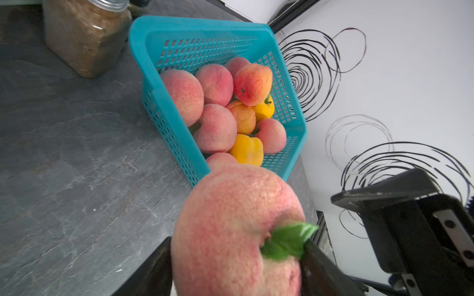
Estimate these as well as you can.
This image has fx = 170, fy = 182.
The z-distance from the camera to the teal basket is 8 inches.
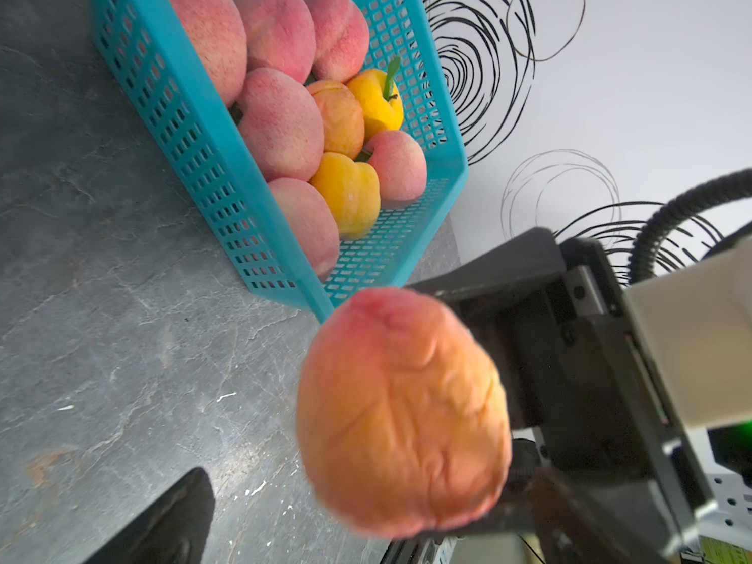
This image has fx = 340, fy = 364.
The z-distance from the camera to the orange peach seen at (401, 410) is 3 inches.
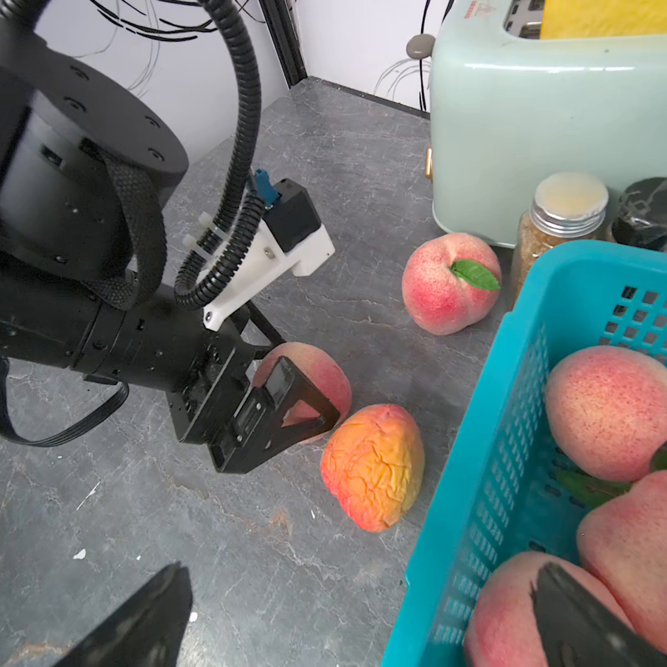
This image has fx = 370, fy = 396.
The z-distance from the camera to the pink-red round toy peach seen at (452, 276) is 11 inches.
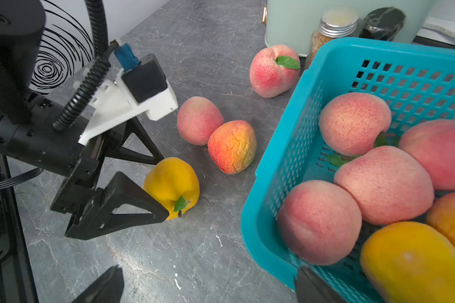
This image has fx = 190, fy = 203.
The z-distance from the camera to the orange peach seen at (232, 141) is 10 inches.
